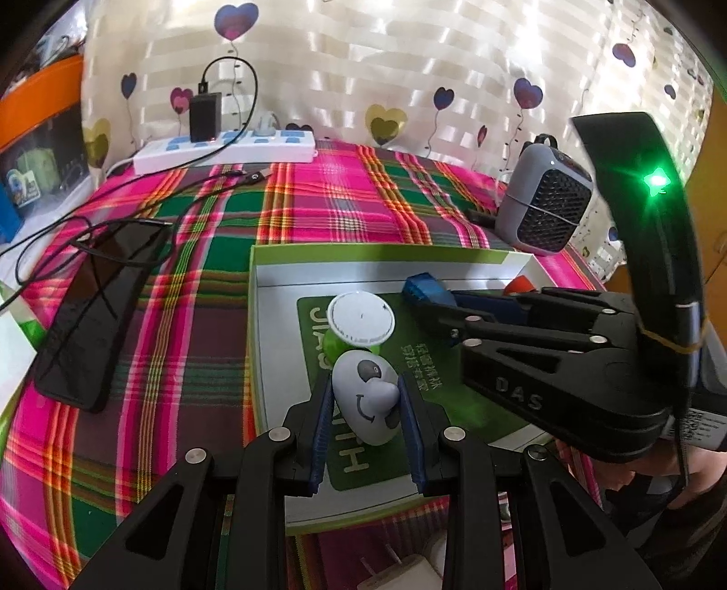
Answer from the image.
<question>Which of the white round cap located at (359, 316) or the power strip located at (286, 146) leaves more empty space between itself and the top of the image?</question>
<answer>the white round cap</answer>
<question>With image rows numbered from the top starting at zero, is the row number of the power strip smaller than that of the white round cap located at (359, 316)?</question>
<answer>yes</answer>
